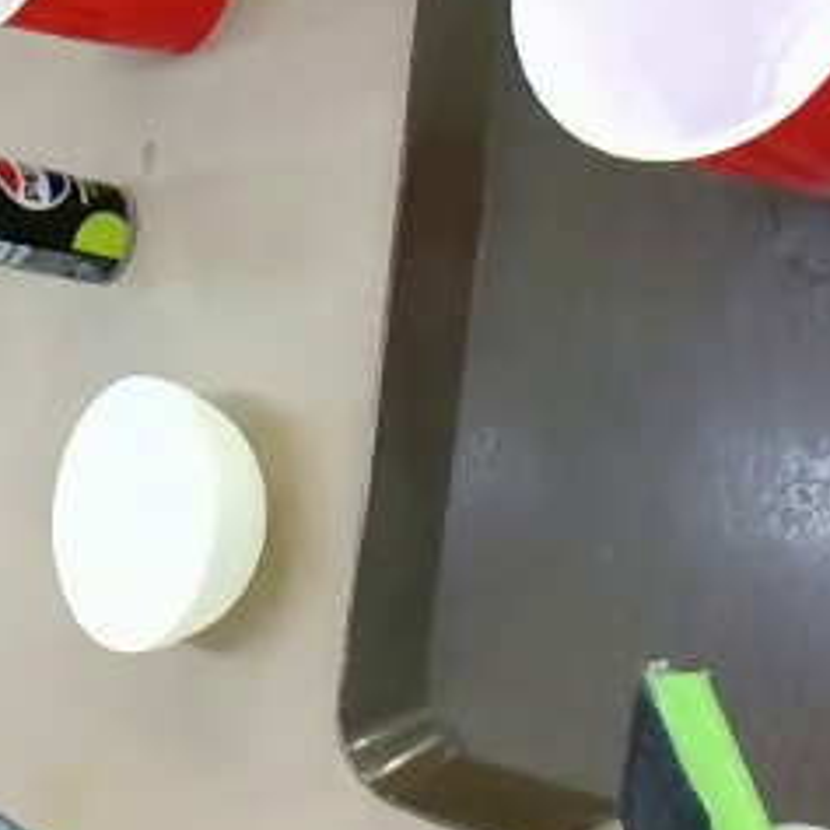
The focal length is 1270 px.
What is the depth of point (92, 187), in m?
0.620
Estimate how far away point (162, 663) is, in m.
0.563
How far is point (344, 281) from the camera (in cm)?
50.8
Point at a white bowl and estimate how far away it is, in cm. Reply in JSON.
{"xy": [159, 492], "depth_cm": 51.2}
